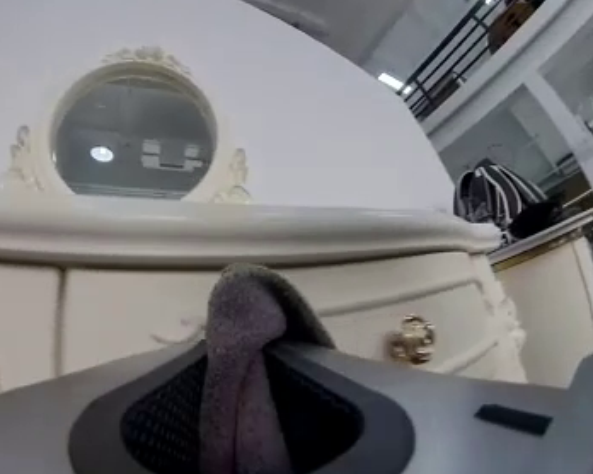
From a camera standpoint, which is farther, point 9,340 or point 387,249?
point 387,249

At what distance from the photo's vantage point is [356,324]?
0.542 feet

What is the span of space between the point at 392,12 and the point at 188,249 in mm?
5226

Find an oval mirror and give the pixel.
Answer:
(137,135)

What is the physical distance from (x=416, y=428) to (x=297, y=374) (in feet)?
0.144

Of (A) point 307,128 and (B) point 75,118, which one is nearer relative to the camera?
(B) point 75,118

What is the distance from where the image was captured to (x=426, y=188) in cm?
126.7

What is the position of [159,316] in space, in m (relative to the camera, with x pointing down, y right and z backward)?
(0.042, -0.067, -0.115)

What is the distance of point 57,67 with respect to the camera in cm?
45.6

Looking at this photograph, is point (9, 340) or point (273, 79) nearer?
point (9, 340)

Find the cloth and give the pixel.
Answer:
(242,319)

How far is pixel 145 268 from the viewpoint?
117mm

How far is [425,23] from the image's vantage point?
3.327m

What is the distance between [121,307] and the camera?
0.107 m

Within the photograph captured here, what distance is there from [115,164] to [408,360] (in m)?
0.691

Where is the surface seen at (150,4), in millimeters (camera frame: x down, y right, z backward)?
(-1087, -612, -785)

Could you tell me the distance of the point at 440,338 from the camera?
0.612 feet

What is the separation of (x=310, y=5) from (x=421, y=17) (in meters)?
1.823

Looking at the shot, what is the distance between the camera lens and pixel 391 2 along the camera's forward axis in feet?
10.572
